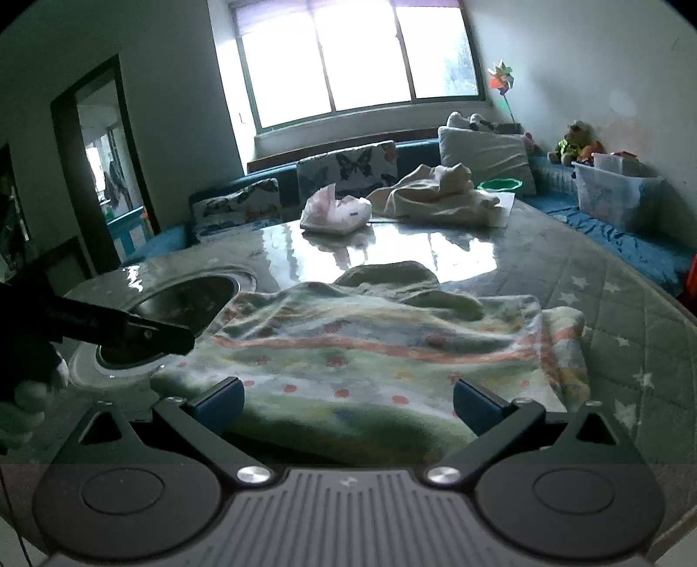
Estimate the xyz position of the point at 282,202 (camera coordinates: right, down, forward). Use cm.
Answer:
(-40.8, -62.3, 192.9)

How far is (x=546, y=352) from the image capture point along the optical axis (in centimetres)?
17.9

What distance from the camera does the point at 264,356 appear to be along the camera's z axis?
0.24m

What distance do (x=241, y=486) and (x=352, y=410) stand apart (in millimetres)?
124

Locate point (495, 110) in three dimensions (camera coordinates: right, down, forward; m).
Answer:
(1.272, -1.666, 2.244)

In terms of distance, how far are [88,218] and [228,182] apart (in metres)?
1.47

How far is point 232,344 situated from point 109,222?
142.43 inches

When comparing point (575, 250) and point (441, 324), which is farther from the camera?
point (575, 250)

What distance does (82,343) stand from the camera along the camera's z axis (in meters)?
0.38

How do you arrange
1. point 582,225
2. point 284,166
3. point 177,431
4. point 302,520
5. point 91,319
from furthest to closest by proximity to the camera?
point 284,166 > point 582,225 > point 91,319 > point 177,431 > point 302,520

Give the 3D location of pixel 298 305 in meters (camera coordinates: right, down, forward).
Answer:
(-0.045, 0.002, 0.289)

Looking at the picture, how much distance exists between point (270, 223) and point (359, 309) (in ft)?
5.52

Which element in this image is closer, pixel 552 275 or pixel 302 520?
pixel 302 520

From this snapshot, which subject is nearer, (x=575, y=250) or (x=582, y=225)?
(x=575, y=250)

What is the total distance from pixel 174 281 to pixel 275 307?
33.2 centimetres

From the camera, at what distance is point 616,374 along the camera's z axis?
16.6 cm

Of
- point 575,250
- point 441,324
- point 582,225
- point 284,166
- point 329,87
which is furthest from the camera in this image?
point 329,87

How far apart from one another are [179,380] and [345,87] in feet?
9.42

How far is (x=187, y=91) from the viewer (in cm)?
167.4

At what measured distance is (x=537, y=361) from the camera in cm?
17.5

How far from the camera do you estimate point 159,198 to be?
6.587ft

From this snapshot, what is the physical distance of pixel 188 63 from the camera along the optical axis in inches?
61.82

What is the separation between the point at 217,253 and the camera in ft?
1.98
